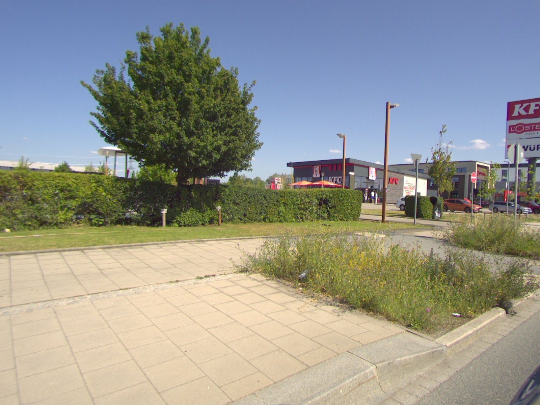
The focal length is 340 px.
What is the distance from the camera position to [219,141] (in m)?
9.69

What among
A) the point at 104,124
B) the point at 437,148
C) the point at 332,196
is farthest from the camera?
the point at 437,148

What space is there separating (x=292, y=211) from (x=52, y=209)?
28.1 feet

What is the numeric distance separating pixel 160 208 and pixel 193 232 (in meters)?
2.13

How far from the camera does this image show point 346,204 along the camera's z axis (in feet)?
52.2

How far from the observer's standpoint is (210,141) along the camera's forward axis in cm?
999

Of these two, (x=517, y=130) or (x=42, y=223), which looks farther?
(x=517, y=130)

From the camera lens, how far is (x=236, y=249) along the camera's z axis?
728 cm

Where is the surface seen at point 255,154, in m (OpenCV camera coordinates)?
(-0.53, -1.78, 12.98)

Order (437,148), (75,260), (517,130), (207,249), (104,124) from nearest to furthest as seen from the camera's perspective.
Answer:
1. (75,260)
2. (207,249)
3. (104,124)
4. (437,148)
5. (517,130)

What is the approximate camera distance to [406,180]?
6005cm

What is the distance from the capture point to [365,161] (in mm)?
51965

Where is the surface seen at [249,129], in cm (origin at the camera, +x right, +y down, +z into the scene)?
(-65, -224, 1065)

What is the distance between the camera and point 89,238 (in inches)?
293

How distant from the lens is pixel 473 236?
9409mm

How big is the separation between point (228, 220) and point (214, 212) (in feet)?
2.39

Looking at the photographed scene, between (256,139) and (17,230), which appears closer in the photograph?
(17,230)

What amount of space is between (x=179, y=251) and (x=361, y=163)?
47.8 meters

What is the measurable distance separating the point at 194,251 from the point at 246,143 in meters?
5.14

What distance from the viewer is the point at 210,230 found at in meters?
9.81

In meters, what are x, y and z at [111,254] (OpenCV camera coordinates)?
(-2.87, 0.91, 6.22)

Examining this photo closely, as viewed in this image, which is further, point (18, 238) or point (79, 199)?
point (79, 199)

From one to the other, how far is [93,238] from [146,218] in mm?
2990
